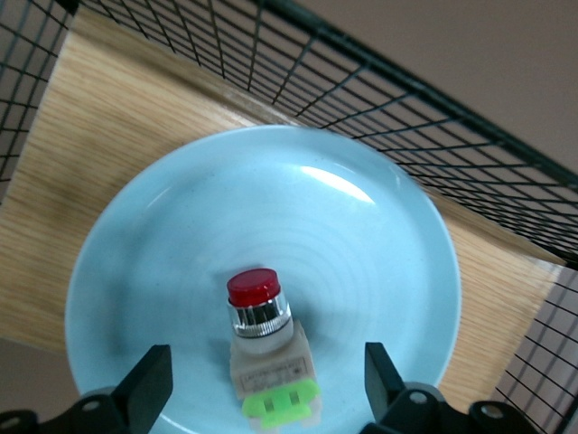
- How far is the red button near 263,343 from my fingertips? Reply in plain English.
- The separation between the fingertips and the red button near 263,343 measures 0.011 m.
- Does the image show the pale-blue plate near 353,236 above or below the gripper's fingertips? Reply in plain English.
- In the image, the pale-blue plate near 353,236 is above the gripper's fingertips.
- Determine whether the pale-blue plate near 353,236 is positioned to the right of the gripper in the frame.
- Yes
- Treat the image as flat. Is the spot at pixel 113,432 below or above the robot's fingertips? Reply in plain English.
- In the image, the spot at pixel 113,432 is below the robot's fingertips.
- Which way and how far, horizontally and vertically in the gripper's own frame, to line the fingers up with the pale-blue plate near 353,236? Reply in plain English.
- The sideways and vertical offset from the gripper's axis to the pale-blue plate near 353,236 is 0.042 m to the right and 0.053 m up.
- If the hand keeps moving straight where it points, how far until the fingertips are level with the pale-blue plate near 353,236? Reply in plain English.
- Only counting the approach direction, the pale-blue plate near 353,236 is forward of the fingertip plane by 0.019 m.
